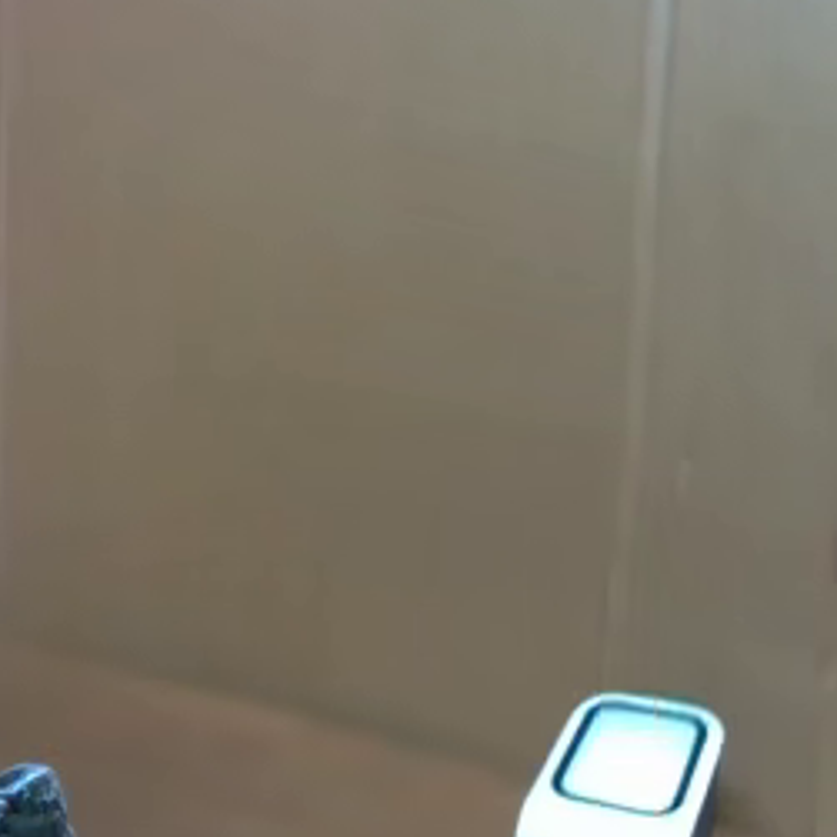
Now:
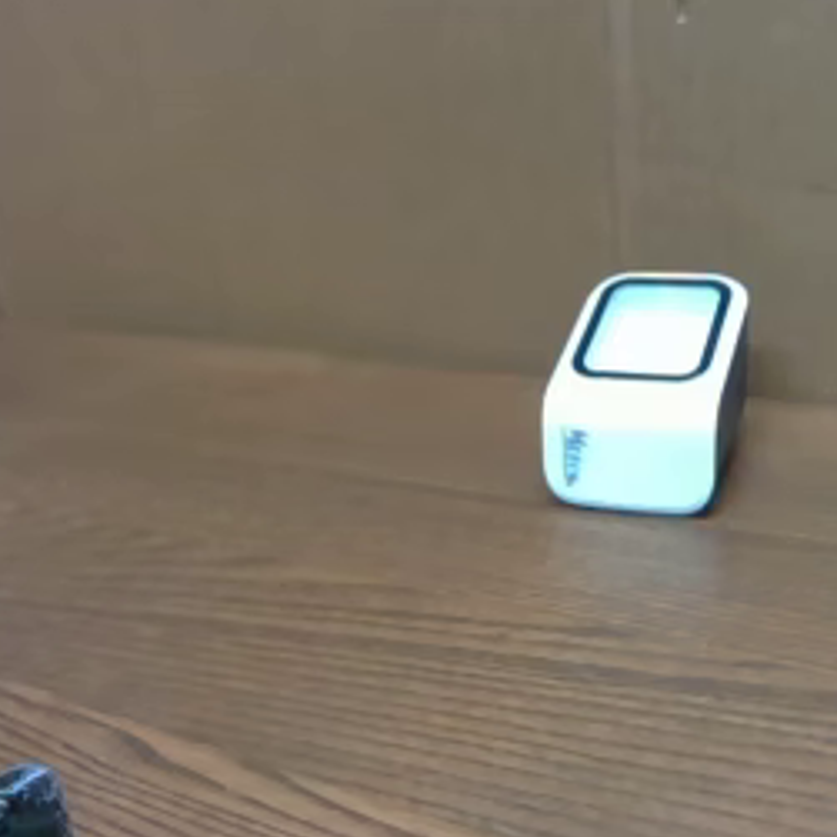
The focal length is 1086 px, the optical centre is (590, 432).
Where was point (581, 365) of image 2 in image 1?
[560, 785]
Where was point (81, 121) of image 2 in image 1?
[121, 462]
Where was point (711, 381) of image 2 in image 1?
[682, 821]
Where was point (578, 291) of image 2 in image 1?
[563, 702]
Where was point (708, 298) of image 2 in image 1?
[686, 732]
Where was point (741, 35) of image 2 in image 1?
[738, 493]
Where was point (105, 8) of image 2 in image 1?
[169, 371]
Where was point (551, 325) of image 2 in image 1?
[536, 726]
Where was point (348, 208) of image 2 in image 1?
[354, 582]
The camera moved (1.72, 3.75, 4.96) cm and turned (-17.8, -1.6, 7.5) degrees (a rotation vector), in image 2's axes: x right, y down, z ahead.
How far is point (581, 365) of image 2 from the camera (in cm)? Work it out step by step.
In image 1: (560, 785)
Lens distortion: small
Corrected for the turn = (560, 785) rotated by (17.8, 1.6, -7.5) degrees = (614, 436)
Parallax in y = 436 − 365 = 71 px
Pixels from centre = 436 − 432 = 4 px
Depth = (focal length × move down − pixels from centre × move ahead) ÷ parallax = (1086 × 3.75 − 4 × 4.96) ÷ 71 = (4072.5 − 19.84) ÷ 71 = 4052.66 ÷ 71 = 57.1 cm
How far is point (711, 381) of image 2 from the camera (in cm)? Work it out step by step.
In image 1: (682, 821)
Lens distortion: small
Corrected for the turn = (682, 821) rotated by (17.8, 1.6, -7.5) degrees = (733, 454)
Parallax in y = 454 − 381 = 73 px
Pixels from centre = 454 − 432 = 22 px
Depth = (focal length × move down − pixels from centre × move ahead) ÷ parallax = (1086 × 3.75 − 22 × 4.96) ÷ 73 = (4072.5 − 109.12) ÷ 73 = 3963.38 ÷ 73 = 54.3 cm
